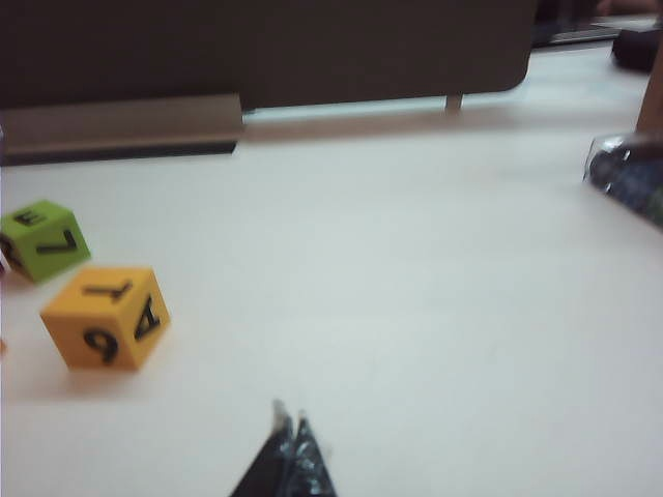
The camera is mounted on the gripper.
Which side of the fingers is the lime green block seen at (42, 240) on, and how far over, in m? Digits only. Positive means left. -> 0.24
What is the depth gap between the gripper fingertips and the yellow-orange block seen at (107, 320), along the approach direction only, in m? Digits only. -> 0.15
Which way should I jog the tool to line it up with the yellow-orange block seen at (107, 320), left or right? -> left
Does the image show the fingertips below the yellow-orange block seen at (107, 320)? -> yes
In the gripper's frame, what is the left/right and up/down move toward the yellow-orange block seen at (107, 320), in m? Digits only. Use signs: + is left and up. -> [0.13, -0.11]
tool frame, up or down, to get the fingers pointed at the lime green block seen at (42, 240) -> down
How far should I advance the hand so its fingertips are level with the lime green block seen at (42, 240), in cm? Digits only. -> 27
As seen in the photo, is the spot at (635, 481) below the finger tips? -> yes
